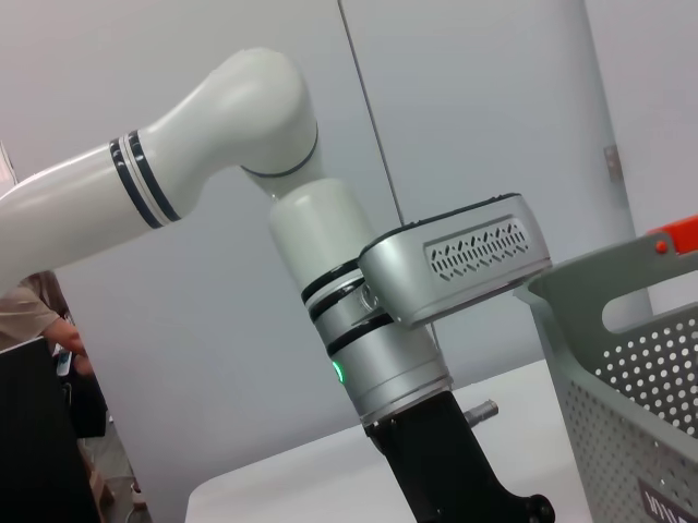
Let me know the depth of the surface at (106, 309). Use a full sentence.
Seen from the camera, the surface at (106, 309) lies at a depth of 805 mm.
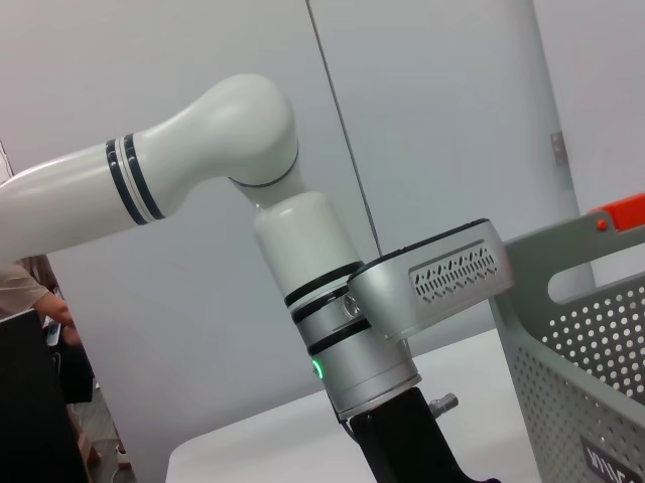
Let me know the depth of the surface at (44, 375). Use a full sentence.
Seen from the camera, the surface at (44, 375) lies at a depth of 669 mm.
